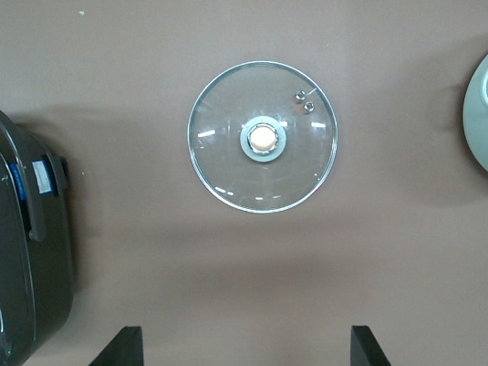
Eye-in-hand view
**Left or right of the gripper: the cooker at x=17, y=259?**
Left.

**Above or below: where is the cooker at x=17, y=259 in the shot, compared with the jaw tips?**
Above.

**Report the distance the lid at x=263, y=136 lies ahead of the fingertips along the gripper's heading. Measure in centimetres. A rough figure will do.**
Around 37 cm.

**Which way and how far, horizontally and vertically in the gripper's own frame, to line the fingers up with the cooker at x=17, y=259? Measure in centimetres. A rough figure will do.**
30 cm to the left; 3 cm down.

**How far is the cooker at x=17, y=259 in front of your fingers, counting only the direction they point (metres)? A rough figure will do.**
Around 0.26 m.

